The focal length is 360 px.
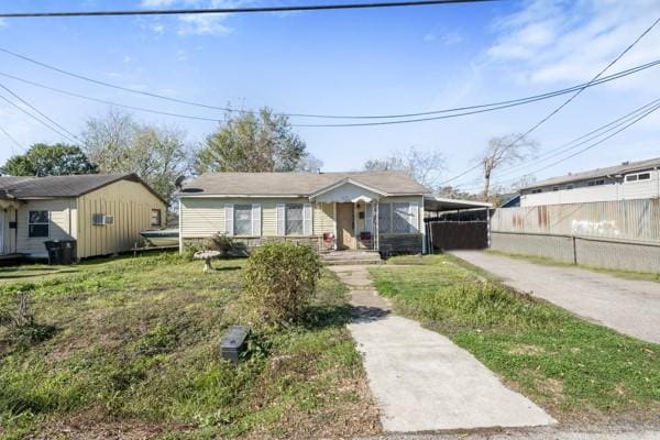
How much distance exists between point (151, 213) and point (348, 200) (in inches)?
497

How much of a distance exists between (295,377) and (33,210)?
16579 mm

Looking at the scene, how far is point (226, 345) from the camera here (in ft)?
14.4

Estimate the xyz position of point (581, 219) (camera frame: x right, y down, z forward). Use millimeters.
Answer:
(9055, -20, 12852)

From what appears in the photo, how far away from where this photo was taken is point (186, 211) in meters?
15.4

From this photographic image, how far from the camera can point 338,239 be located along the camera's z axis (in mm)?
15812

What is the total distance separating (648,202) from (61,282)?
16442 millimetres

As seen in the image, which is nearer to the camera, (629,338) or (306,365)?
(306,365)

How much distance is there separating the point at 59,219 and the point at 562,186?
3162 centimetres

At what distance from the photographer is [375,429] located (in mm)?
2943

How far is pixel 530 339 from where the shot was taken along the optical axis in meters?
4.99

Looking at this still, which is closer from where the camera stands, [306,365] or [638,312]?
[306,365]

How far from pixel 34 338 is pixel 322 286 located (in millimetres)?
5403

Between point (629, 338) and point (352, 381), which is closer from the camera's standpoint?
point (352, 381)

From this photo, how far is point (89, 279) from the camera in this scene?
9.95 m

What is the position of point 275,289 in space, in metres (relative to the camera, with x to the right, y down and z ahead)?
(-0.82, 1.05, 5.38)

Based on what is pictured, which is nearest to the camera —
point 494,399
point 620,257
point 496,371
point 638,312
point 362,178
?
point 494,399

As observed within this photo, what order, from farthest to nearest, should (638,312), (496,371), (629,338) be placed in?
(638,312) > (629,338) > (496,371)

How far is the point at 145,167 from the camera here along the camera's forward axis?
33.2 m

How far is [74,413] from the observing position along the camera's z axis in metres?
3.43

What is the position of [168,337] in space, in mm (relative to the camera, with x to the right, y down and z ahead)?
(-2342, 1702, 5184)

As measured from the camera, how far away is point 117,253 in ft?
55.8

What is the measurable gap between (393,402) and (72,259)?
15565 millimetres
